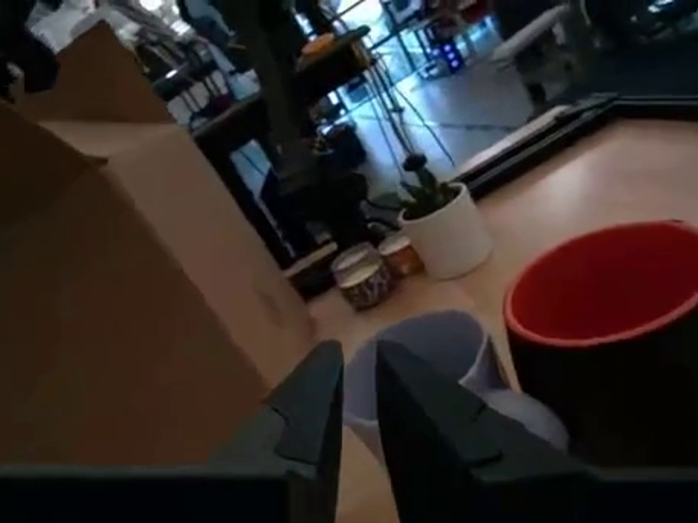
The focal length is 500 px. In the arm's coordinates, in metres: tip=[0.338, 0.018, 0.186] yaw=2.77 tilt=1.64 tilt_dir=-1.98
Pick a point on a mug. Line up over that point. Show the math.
Mug: pixel (625, 337)
Where the gripper would land: below the image
Offset right in the image ≈ 0.075 m
Offset up in the image ≈ 0.061 m
Image right, in the arm's axes = (cos(yaw), sin(yaw)) = (cos(2.77), sin(2.77)) = (-0.932, 0.363)
Image up, in the arm's axes = (-sin(yaw), cos(yaw)) = (-0.363, -0.932)
Move = offset right × image right + offset up × image up = 0.075 × (-0.932, 0.363) + 0.061 × (-0.363, -0.932) = (-0.092, -0.030) m
New position = tip + move = (0.338, 0.018) + (-0.092, -0.030) = (0.246, -0.012) m
Distance to move = √((-0.092)² + (-0.030)²) = 0.097 m
Lined up already (within 0.02 m)? 0.097 ≥ 0.02, so no
